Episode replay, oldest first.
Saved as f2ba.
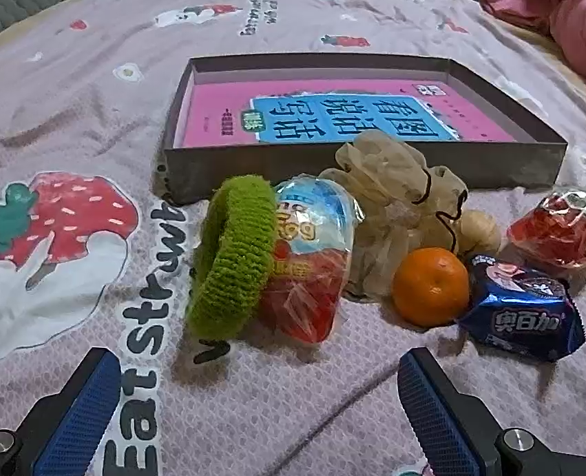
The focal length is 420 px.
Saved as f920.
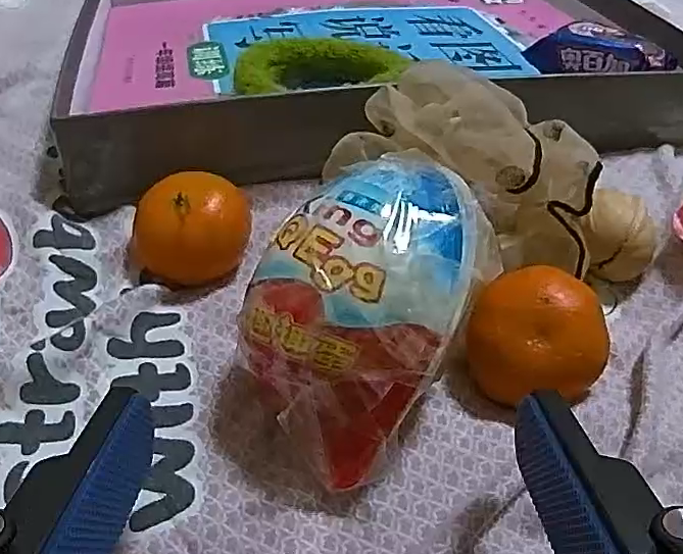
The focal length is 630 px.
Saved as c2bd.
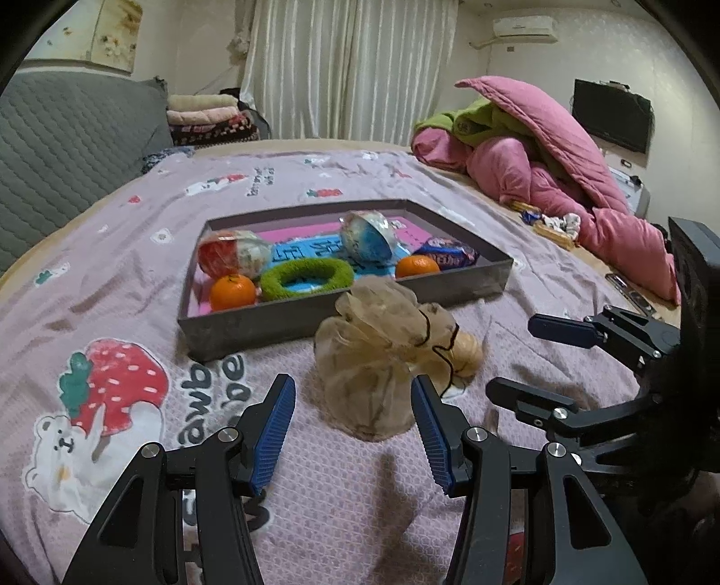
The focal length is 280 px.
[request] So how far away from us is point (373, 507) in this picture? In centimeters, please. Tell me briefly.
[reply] Somewhere near 10.9 cm.
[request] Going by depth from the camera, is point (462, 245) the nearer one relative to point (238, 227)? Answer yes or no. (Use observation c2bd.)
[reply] Yes.
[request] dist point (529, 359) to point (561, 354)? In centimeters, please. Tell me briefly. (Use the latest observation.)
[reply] About 3.9 cm, straight-line.
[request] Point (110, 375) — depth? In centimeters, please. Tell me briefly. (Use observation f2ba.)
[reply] Looks like 10.8 cm.
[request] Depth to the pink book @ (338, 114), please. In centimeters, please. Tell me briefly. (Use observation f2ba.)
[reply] 36.6 cm.
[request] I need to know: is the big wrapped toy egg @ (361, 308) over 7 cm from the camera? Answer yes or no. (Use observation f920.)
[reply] Yes.
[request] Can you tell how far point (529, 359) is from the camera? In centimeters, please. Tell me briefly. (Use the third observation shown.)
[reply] Close to 19.4 cm.
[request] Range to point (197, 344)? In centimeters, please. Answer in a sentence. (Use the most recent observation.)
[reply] It's 16.7 cm away.
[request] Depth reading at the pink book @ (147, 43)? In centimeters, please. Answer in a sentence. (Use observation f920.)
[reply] The depth is 31.3 cm.
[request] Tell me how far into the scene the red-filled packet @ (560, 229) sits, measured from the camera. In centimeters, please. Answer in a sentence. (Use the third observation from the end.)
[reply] The red-filled packet @ (560, 229) sits about 20.8 cm away.
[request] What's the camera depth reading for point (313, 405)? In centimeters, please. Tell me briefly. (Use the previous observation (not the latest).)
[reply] About 13.0 cm from the camera.
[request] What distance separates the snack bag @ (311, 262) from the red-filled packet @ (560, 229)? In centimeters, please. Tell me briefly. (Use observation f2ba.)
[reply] roughly 15.0 cm
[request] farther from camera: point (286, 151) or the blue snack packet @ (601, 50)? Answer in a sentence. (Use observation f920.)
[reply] The blue snack packet @ (601, 50) is the farther one.
